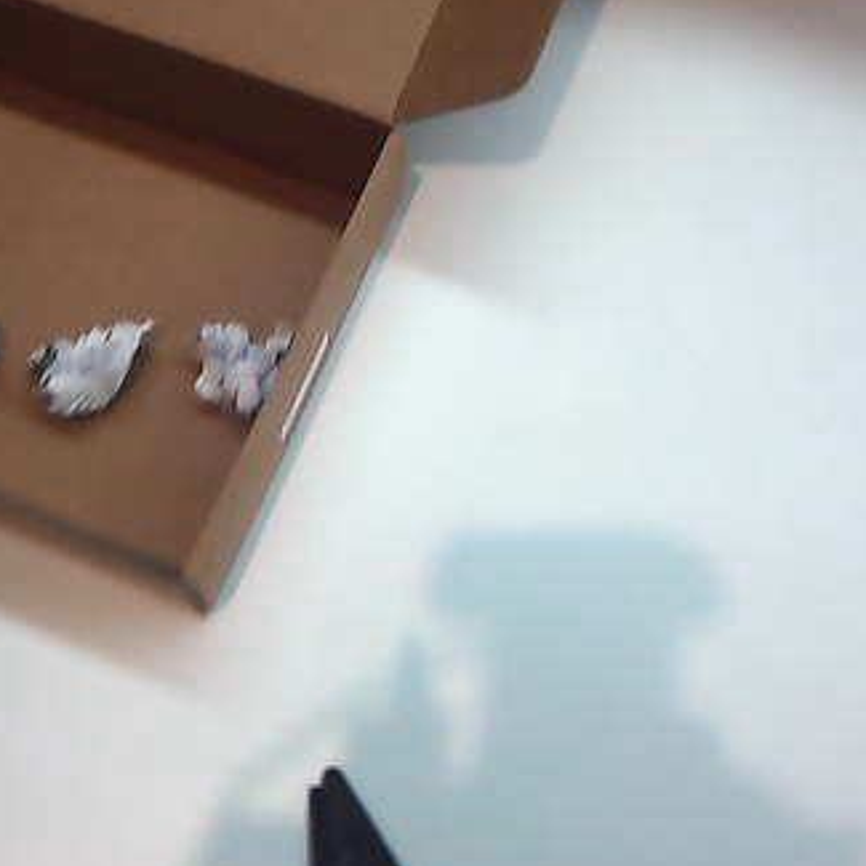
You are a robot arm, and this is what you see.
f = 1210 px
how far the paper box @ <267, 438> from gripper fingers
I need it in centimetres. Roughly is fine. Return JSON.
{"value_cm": 30}
